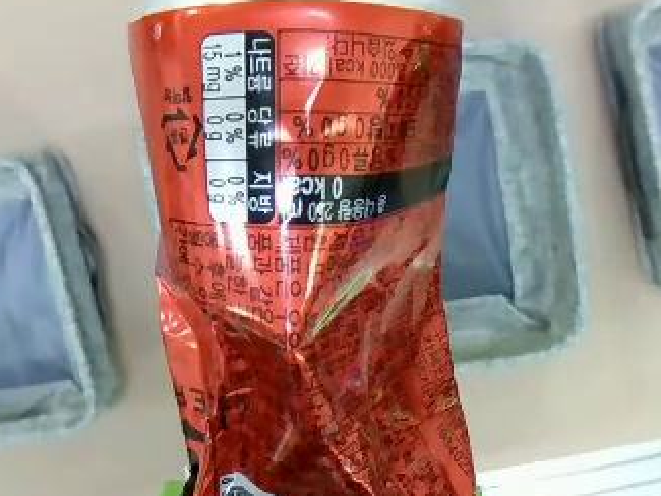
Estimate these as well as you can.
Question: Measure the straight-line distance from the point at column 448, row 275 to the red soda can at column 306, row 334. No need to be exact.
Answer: That's roughly 49 cm.

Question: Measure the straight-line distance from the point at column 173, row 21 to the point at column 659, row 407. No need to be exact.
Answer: That's roughly 60 cm.

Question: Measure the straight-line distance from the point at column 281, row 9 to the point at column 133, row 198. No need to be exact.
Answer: That's roughly 52 cm.

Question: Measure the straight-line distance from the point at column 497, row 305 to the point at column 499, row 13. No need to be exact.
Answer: That's roughly 23 cm.

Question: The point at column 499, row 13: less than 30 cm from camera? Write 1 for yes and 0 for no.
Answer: 0

